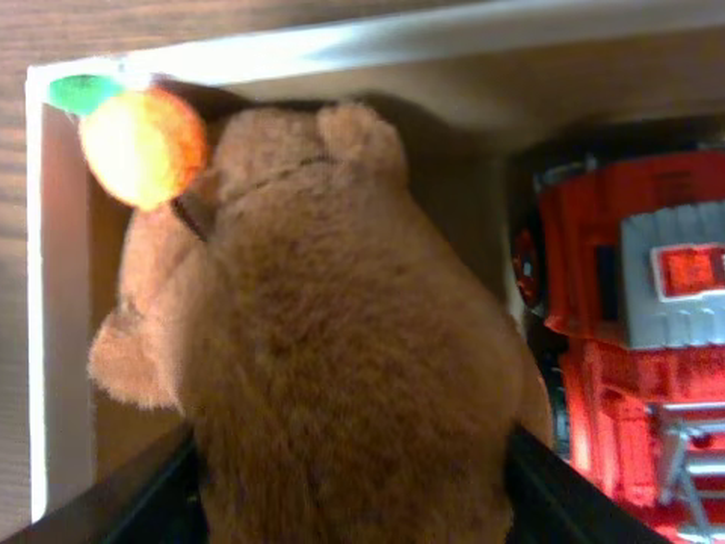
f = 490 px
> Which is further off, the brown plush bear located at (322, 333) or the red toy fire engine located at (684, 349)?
red toy fire engine
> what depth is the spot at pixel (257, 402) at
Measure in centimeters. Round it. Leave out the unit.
8
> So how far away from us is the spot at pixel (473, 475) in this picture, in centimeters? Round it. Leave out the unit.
8
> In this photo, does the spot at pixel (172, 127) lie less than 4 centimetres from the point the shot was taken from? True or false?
false
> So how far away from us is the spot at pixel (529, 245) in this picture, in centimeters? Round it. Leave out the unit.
15
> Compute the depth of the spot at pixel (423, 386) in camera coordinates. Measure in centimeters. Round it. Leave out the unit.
8
